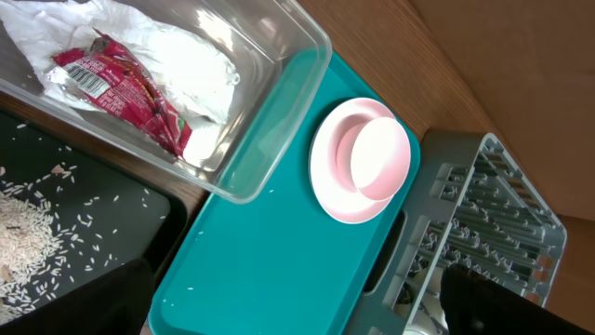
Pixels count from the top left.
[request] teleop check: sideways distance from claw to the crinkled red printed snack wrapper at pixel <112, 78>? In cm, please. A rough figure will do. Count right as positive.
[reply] -15
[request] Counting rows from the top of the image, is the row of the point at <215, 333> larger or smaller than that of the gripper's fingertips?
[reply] larger
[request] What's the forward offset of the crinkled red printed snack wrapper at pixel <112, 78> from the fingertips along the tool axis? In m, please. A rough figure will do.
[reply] 0.18
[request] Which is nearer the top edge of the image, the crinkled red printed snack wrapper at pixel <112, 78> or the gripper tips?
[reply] the crinkled red printed snack wrapper at pixel <112, 78>
